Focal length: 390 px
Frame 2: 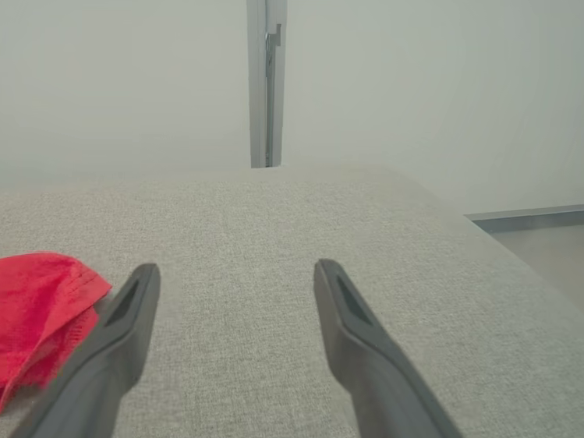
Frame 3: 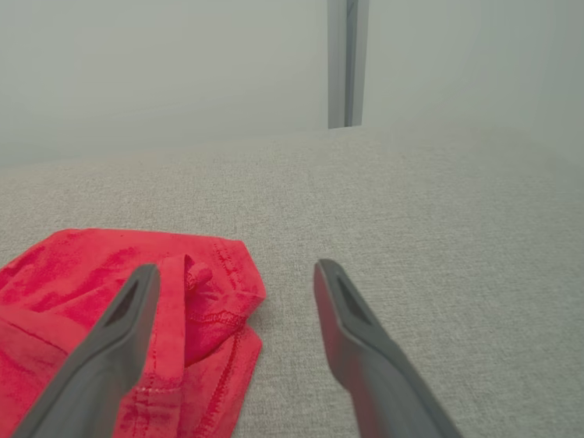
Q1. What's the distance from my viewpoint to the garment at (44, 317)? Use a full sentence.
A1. The depth at the garment at (44, 317) is 156 mm.

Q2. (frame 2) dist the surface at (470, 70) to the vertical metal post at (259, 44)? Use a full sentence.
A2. The distance of the surface at (470, 70) from the vertical metal post at (259, 44) is about 422 mm.

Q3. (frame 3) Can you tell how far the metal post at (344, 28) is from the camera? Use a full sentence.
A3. The range from the camera to the metal post at (344, 28) is 684 mm.

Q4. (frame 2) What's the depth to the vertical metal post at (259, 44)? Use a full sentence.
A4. As far as I can tell, the vertical metal post at (259, 44) is 696 mm from the camera.

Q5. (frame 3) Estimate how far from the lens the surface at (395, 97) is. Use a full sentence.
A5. Seen from the camera, the surface at (395, 97) lies at a depth of 758 mm.

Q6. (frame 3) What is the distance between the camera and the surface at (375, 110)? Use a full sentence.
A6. From the lens, the surface at (375, 110) is about 767 mm away.

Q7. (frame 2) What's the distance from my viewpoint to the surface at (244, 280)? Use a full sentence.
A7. The surface at (244, 280) is at a depth of 284 mm.

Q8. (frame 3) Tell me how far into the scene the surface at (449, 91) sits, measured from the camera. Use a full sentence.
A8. The z-distance from the camera to the surface at (449, 91) is 762 mm.

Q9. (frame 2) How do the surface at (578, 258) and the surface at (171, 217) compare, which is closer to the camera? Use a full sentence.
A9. Of the two, the surface at (578, 258) and the surface at (171, 217), the one nearest the camera is the surface at (171, 217).

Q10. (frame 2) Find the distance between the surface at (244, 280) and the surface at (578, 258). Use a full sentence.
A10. The Euclidean distance from the surface at (244, 280) to the surface at (578, 258) measures 1069 mm.

